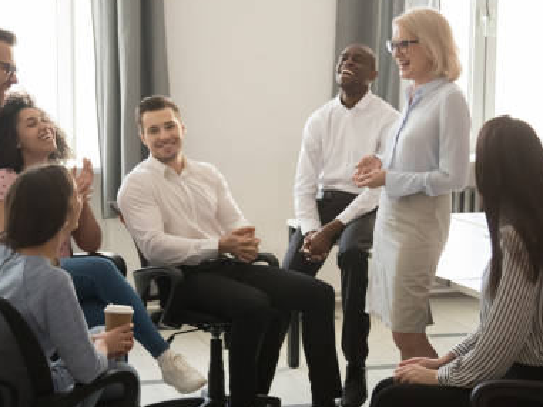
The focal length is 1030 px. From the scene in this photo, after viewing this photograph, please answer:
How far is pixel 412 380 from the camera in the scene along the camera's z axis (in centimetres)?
241

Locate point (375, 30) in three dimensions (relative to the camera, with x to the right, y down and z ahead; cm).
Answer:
(53, -89, 528)

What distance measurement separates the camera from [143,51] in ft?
16.5

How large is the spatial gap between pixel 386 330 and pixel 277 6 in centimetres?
175

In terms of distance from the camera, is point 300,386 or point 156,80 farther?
point 156,80

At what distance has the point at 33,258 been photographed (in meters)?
2.32

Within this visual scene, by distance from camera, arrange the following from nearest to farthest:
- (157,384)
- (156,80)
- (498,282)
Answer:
(498,282), (157,384), (156,80)

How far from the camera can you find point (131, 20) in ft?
16.1

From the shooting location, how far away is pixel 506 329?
2279 millimetres

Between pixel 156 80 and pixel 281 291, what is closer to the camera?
pixel 281 291

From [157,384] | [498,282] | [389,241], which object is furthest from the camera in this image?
[157,384]

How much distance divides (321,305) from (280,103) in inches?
77.4

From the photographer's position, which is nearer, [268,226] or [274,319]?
[274,319]

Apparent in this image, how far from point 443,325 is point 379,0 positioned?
1.70 m

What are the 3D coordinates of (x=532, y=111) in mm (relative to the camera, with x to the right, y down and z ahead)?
(1534, -541, 6027)

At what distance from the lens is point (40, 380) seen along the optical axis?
224 centimetres

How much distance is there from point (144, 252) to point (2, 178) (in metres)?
0.58

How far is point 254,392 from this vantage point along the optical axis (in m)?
3.56

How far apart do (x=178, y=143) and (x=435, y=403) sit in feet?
5.65

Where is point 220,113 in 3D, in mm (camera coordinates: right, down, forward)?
(-263, -465, 5294)

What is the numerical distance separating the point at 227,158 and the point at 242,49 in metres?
0.57

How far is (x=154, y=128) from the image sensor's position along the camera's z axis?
376 centimetres

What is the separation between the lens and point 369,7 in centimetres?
529
